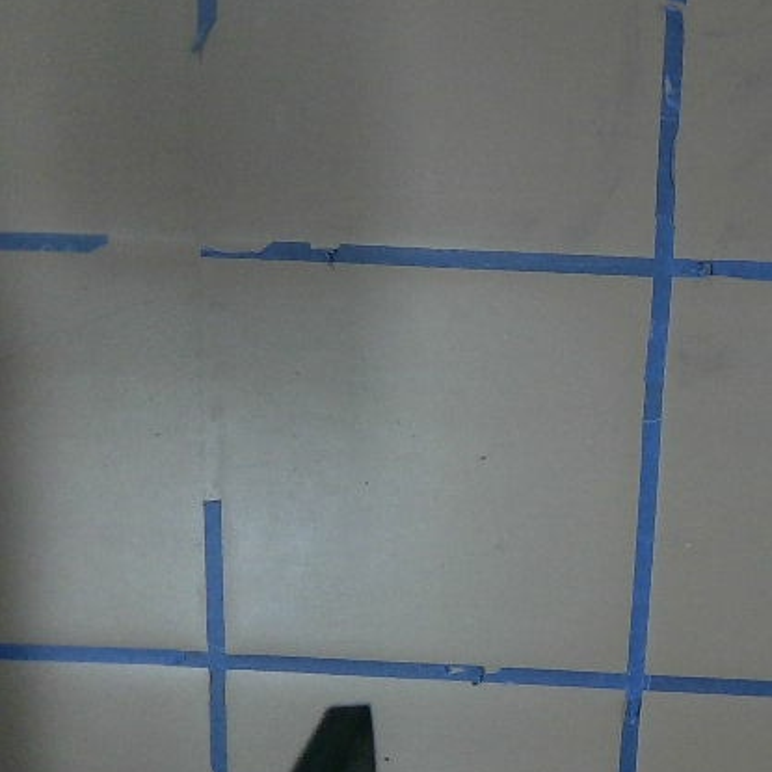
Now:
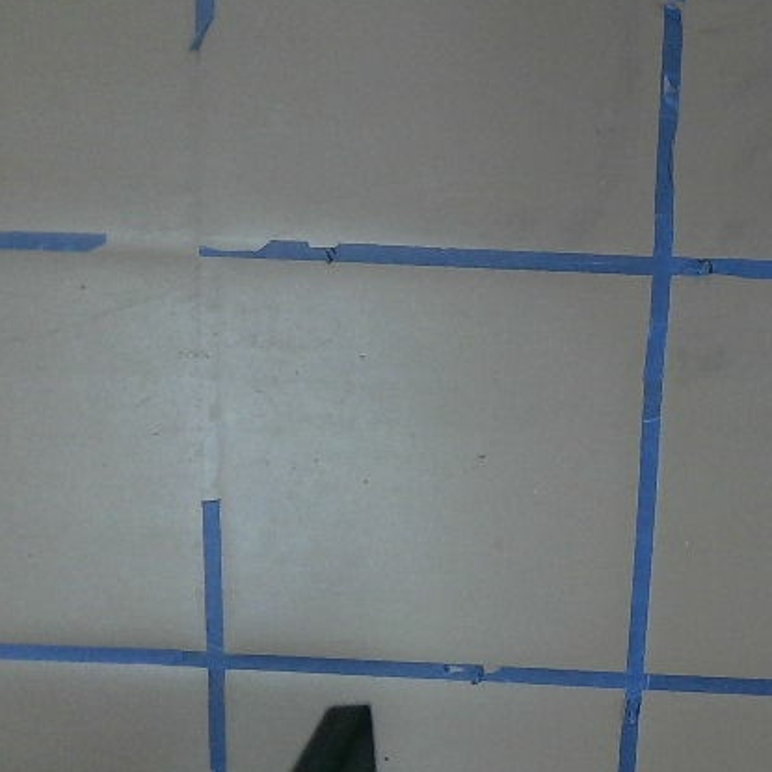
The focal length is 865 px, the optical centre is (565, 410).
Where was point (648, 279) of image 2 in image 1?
[649, 281]
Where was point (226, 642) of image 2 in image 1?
[226, 642]
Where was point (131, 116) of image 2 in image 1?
[132, 117]
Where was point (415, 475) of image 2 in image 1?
[416, 476]
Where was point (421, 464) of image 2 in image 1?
[422, 465]
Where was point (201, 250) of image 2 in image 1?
[203, 251]
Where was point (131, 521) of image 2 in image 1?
[132, 522]
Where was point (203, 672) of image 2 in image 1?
[204, 672]
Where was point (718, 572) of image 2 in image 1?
[719, 573]
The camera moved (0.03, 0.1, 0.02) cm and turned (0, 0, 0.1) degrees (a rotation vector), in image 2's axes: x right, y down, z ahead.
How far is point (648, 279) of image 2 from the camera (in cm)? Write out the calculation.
Match in image 1: (649, 281)
Lens distortion: small
Corrected for the turn = (649, 281) rotated by (0, 0, -0.1) degrees = (649, 281)
Parallax in y = 281 - 279 = 2 px, too small to triangulate
Depth: about 46.1 cm
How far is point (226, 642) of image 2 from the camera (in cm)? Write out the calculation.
Match in image 1: (226, 642)
Lens distortion: small
Corrected for the turn = (226, 642) rotated by (0, 0, -0.1) degrees = (226, 643)
Parallax in y = 643 - 642 = 1 px, too small to triangulate
Depth: about 49.8 cm
